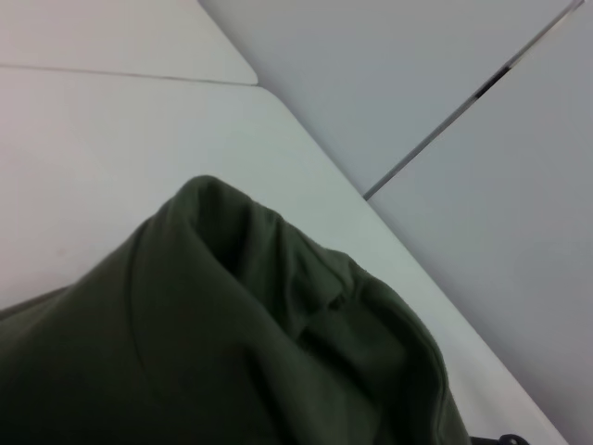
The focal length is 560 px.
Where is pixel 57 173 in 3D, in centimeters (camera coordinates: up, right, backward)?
(3.1, -14.1, -34.5)

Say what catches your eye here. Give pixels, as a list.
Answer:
- lifted shirt [232, 352]

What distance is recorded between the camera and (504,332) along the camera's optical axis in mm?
606

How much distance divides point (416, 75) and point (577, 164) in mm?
180

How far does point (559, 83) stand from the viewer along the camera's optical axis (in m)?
0.533

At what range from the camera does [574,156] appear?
0.540m

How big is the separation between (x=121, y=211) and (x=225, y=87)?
0.879 ft

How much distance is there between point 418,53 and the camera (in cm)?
58.7

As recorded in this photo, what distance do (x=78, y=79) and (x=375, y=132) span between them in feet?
1.062

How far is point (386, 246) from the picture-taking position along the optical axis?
0.595m

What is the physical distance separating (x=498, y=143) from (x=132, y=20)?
37.8cm

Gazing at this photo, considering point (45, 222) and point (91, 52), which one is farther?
point (91, 52)

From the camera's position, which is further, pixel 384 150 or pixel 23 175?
pixel 384 150

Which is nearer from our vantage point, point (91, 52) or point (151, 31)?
point (91, 52)

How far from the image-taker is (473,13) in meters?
0.555

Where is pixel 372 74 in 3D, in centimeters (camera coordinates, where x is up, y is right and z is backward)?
(16.4, 8.9, -61.5)

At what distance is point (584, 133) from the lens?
0.532 metres

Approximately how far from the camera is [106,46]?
482mm
